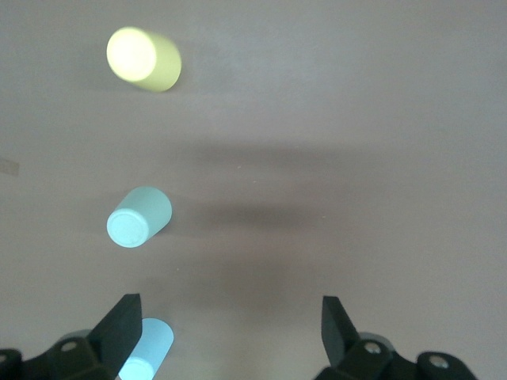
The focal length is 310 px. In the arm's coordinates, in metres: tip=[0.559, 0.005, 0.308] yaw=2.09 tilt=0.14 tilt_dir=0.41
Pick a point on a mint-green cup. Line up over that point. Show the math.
Mint-green cup: at (139, 218)
Spot straight below the gripper: (249, 178)
Offset right in the picture ≈ -0.139 m
Offset up in the picture ≈ -0.032 m
Picture right, in the arm's axes = (cos(yaw), sin(yaw)) = (cos(2.09), sin(2.09)) = (-0.496, 0.868)
Picture up, in the arm's axes = (-sin(yaw), cos(yaw)) = (-0.868, -0.496)
Move = offset right × picture right + offset up × picture up = -0.139 × (-0.496, 0.868) + (-0.032) × (-0.868, -0.496) = (0.097, -0.105) m
New position = tip + move = (0.559, 0.005) + (0.097, -0.105) = (0.656, -0.100) m
Length of the move = √(0.097² + (-0.105)²) = 0.143 m
Lined up already (within 0.02 m)? 0.143 ≥ 0.02, so no
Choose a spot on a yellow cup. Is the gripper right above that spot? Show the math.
Yellow cup: at (142, 58)
Spot straight below the gripper: (249, 178)
Offset right in the picture ≈ -0.114 m
Offset up in the picture ≈ 0.157 m
Picture right, in the arm's axes = (cos(yaw), sin(yaw)) = (cos(2.09), sin(2.09)) = (-0.496, 0.868)
Picture up, in the arm's axes = (-sin(yaw), cos(yaw)) = (-0.868, -0.496)
Move = offset right × picture right + offset up × picture up = -0.114 × (-0.496, 0.868) + 0.157 × (-0.868, -0.496) = (-0.080, -0.177) m
New position = tip + move = (0.559, 0.005) + (-0.080, -0.177) = (0.479, -0.172) m
Length of the move = √((-0.080)² + (-0.177)²) = 0.194 m
Lined up (within 0.02 m)? 0.194 ≥ 0.02, so no
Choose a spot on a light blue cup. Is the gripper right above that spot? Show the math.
Light blue cup: at (146, 348)
Spot straight below the gripper: (249, 178)
Offset right in the picture ≈ -0.165 m
Offset up in the picture ≈ -0.260 m
Picture right, in the arm's axes = (cos(yaw), sin(yaw)) = (cos(2.09), sin(2.09)) = (-0.496, 0.868)
Picture up, in the arm's axes = (-sin(yaw), cos(yaw)) = (-0.868, -0.496)
Move = offset right × picture right + offset up × picture up = -0.165 × (-0.496, 0.868) + (-0.260) × (-0.868, -0.496) = (0.308, -0.014) m
New position = tip + move = (0.559, 0.005) + (0.308, -0.014) = (0.867, -0.009) m
Length of the move = √(0.308² + (-0.014)²) = 0.308 m
Lined up (within 0.02 m)? 0.308 ≥ 0.02, so no
